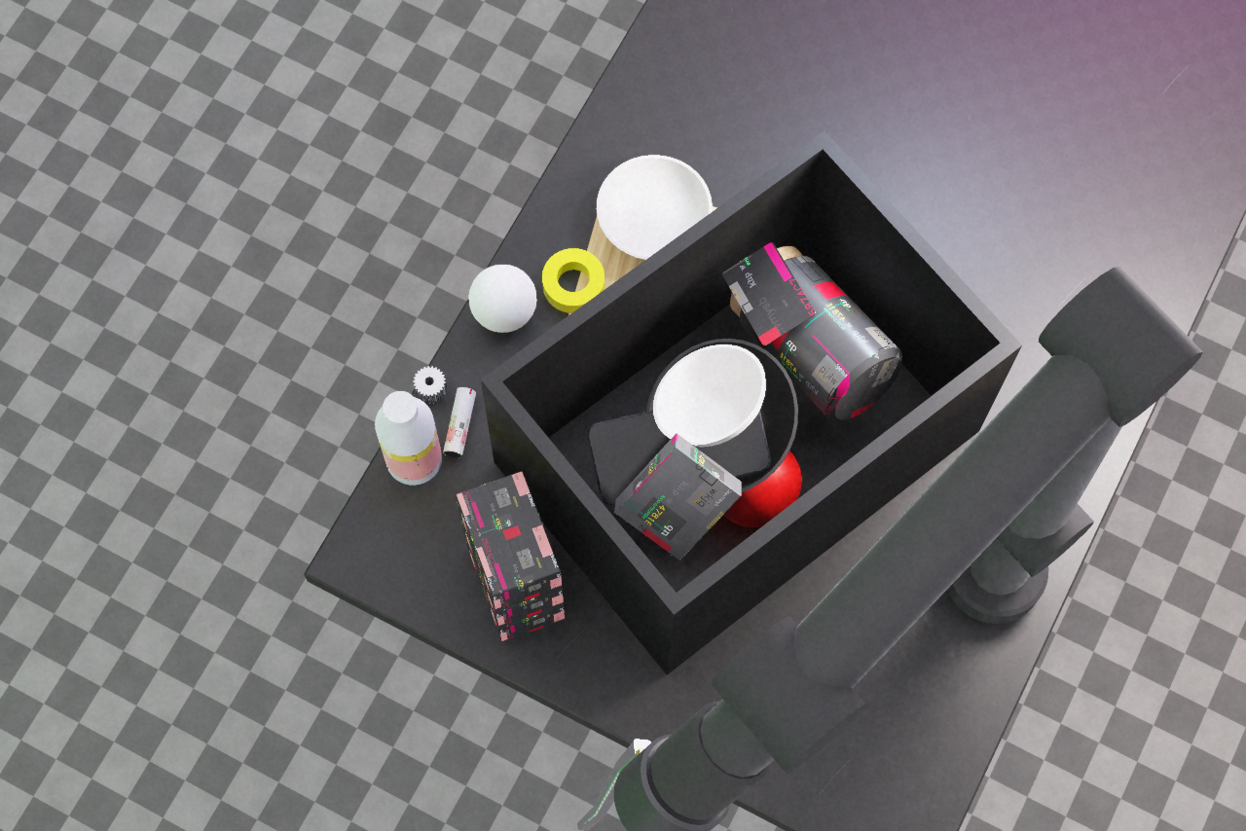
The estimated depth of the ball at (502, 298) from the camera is 2.0 m.
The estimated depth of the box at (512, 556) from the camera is 1.8 m.
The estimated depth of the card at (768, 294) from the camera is 1.9 m.
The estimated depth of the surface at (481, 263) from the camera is 3.0 m.
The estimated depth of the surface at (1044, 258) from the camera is 2.0 m.
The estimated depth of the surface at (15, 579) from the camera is 2.8 m.
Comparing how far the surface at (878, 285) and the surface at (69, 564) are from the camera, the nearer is the surface at (878, 285).
